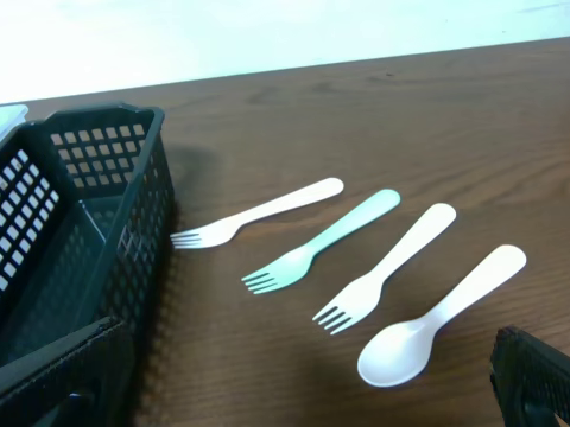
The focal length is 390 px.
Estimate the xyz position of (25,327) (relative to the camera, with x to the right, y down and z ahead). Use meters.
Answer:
(-0.185, 0.082, 0.285)

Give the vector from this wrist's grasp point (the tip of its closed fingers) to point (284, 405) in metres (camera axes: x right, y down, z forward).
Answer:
(-0.006, 0.077, 0.129)

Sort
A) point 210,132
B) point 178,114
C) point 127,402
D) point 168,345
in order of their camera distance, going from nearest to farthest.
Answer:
point 127,402, point 168,345, point 210,132, point 178,114

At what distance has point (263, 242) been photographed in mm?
321

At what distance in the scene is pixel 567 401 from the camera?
0.218 ft

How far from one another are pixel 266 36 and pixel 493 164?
1.192 feet

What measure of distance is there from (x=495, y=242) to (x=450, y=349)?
10.5cm

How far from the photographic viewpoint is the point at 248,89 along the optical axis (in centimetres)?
54.3

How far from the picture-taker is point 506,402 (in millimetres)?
86

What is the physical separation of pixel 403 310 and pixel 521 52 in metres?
0.506

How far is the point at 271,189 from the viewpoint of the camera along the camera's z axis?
0.373 metres

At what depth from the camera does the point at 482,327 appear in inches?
9.53

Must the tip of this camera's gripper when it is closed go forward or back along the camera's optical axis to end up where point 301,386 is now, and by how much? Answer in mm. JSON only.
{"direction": "forward", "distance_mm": 136}

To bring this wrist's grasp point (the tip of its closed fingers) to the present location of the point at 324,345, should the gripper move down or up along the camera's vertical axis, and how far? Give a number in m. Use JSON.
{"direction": "down", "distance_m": 0.051}

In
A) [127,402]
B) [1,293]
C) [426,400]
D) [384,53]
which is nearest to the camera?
[426,400]

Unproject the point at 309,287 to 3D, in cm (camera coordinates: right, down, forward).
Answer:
(1.8, 5.4, 28.3)

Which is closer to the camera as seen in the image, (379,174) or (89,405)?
(89,405)

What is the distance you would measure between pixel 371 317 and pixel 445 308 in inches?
2.01

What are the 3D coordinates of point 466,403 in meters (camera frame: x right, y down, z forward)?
(0.102, 0.108, 0.210)

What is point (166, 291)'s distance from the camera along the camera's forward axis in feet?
0.971

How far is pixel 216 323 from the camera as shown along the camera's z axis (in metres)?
0.270

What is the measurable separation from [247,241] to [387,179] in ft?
0.480

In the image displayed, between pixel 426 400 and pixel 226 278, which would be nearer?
pixel 426 400

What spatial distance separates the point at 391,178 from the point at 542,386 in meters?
0.304

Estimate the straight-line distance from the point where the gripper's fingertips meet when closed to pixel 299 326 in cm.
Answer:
17.0

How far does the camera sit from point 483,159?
1.219 feet

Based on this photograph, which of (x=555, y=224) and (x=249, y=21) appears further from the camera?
(x=249, y=21)
